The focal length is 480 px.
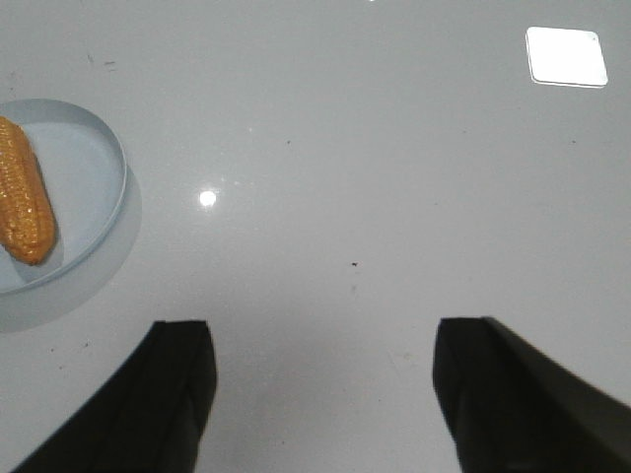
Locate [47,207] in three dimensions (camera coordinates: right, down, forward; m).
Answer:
(-0.208, -0.014, 0.385)

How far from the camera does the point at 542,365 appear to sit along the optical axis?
0.290ft

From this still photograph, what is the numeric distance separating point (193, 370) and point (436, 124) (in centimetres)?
40.3

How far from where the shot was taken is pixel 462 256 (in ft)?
1.29

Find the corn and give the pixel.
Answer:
(23, 207)

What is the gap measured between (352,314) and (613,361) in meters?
0.19

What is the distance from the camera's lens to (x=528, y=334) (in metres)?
0.36

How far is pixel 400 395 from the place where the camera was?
1.121ft

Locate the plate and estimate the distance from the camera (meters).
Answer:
(94, 181), 0.418 meters

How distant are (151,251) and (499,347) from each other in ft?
1.10

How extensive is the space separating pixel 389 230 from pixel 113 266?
22.2cm

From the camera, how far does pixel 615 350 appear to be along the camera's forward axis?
359 millimetres

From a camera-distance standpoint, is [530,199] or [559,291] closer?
[559,291]

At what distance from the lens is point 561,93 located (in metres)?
0.48

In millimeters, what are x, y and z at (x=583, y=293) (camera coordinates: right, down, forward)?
(210, 53, 380)

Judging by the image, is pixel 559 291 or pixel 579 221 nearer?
pixel 559 291

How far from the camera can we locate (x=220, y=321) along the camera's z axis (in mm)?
363

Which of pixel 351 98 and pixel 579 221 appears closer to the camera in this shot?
pixel 579 221

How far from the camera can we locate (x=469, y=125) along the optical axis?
1.490 ft
